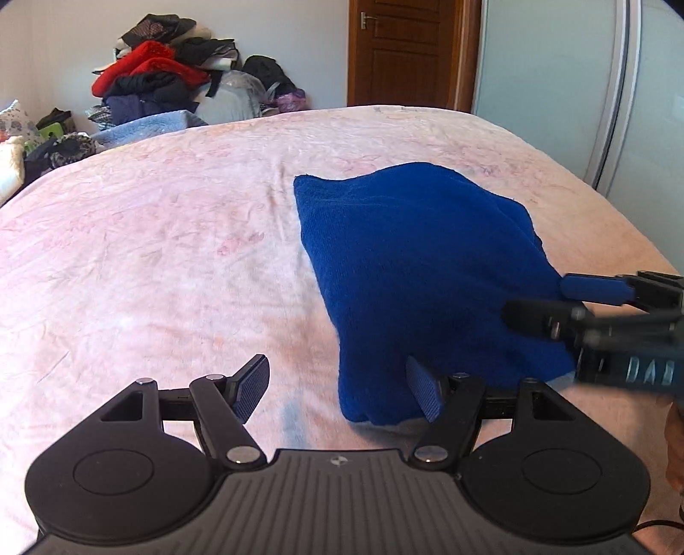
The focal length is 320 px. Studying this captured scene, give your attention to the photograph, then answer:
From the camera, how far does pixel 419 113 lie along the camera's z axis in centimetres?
67.0

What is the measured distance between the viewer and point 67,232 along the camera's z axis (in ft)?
1.037

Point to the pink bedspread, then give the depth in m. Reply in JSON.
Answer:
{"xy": [150, 256], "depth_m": 0.277}

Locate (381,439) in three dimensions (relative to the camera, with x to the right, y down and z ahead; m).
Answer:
(0.024, 0.087, 0.162)

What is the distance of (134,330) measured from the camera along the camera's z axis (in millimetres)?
212

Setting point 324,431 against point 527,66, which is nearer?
point 324,431

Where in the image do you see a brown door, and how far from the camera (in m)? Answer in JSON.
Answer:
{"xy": [406, 51], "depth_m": 1.934}

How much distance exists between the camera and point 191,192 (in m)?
0.375

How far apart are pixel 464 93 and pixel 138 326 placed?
1.559 meters

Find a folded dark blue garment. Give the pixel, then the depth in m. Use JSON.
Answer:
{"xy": [419, 273], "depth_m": 0.192}

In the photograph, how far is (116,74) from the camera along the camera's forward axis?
1.162 metres

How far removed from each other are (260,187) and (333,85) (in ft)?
7.230

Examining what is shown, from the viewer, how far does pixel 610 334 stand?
3.31 inches

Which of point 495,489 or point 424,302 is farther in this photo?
point 424,302

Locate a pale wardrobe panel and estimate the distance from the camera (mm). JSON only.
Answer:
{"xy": [556, 86], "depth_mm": 698}

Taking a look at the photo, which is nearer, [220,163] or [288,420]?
[288,420]

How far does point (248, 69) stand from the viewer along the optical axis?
1.753 meters

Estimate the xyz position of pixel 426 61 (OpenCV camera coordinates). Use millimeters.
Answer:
(685, -1741, 2002)

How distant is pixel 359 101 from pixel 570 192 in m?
2.182

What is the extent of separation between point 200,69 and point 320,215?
1.890 m

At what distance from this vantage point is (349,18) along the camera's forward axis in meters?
1.725
